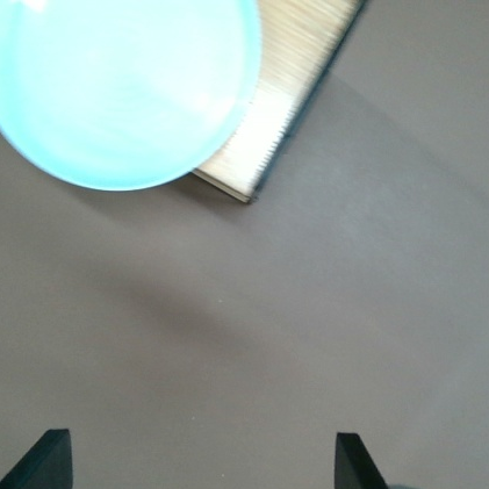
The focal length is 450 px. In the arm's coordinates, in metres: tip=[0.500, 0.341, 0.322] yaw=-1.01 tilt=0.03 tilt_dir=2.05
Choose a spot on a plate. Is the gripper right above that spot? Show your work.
Plate: at (114, 93)
Spot straight below the gripper: (234, 301)
Gap right in the picture ≈ -0.074 m
Gap up in the picture ≈ 0.172 m
Picture right, in the arm's axes = (cos(yaw), sin(yaw)) = (cos(-1.01), sin(-1.01)) = (0.532, -0.847)
Picture up, in the arm's axes = (-sin(yaw), cos(yaw)) = (0.847, 0.532)
Move = gap right * picture right + gap up * picture up = -0.074 * (0.532, -0.847) + 0.172 * (0.847, 0.532) = (0.106, 0.154) m
New position = tip + move = (0.500, 0.341) + (0.106, 0.154) = (0.606, 0.495) m
Distance to move = sqrt(0.106^2 + 0.154^2) = 0.187 m
Lined up (within 0.02 m)? 0.187 >= 0.02, so no
